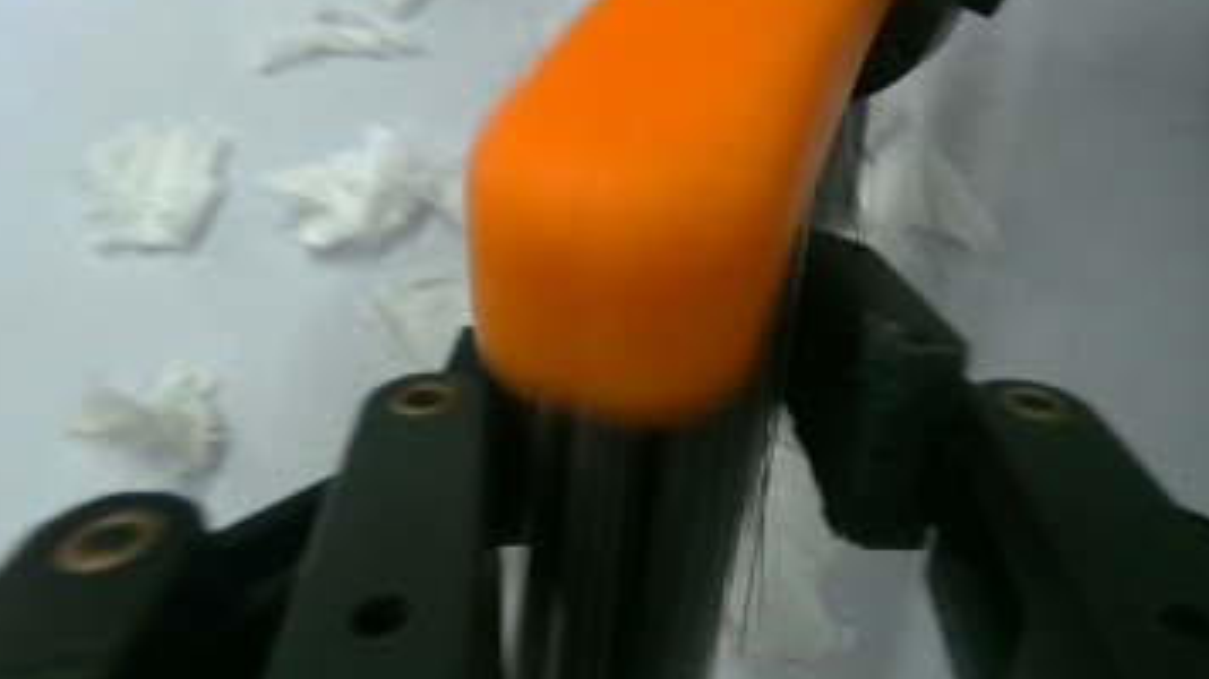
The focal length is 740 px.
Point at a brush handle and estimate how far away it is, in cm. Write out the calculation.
Position in the image: (650, 147)
Edge pixels: (502, 99), (802, 209)
Apparent size = sqrt((802 - 502)^2 + (209 - 99)^2) = 320 px
Physical size: about 3.2 cm
Depth = focal length * physical size / apparent size = 740 * 3.2 / 320 = 7.4 cm
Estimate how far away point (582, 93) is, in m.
0.073
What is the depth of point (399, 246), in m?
0.226
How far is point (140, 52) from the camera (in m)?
0.281
